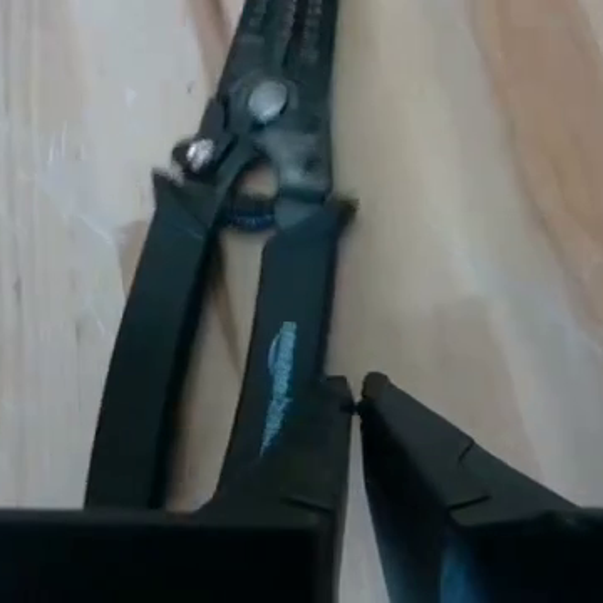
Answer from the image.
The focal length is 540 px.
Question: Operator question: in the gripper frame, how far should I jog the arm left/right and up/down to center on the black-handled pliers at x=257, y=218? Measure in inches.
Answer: left 0.9 inches, up 1.2 inches

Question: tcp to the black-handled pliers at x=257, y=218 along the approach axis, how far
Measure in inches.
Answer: approximately 1.6 inches

